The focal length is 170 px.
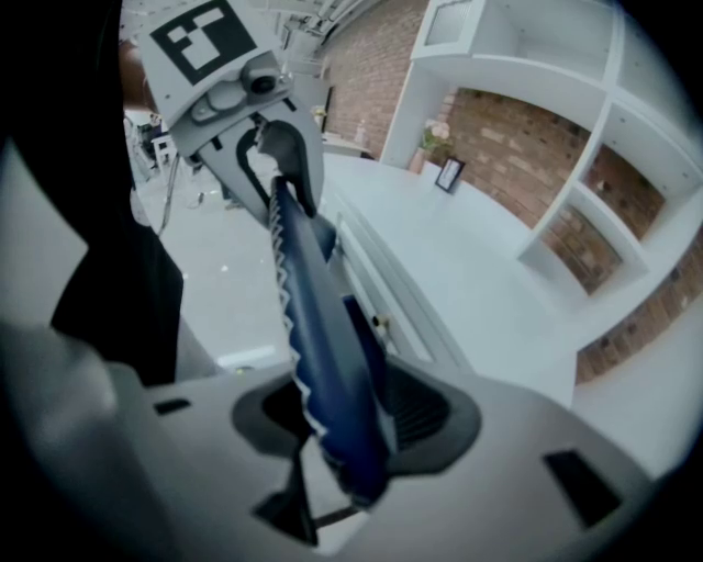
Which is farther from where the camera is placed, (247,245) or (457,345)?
(247,245)

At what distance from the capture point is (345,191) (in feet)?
1.145

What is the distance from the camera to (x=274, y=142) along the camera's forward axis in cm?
13.1

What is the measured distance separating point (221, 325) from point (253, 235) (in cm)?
79.8

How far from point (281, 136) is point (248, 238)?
1364 mm

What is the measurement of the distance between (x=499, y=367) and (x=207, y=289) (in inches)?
51.56

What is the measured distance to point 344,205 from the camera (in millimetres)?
341

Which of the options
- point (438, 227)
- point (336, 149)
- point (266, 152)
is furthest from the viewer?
point (336, 149)

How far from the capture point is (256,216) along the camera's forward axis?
12.3cm

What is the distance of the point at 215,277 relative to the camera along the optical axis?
902mm

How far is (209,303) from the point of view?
78.4 centimetres

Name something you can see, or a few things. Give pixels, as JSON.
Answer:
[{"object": "brick wall", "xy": [571, 144]}]

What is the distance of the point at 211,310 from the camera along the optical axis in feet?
2.519

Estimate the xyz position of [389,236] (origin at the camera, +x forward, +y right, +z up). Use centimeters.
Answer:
(25.5, 5.1, 6.5)

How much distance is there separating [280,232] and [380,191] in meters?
0.383

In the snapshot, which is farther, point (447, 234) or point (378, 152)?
point (378, 152)

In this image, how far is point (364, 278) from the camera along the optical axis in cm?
31.7

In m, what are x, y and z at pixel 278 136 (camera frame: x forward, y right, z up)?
(0.121, -0.076, 0.136)
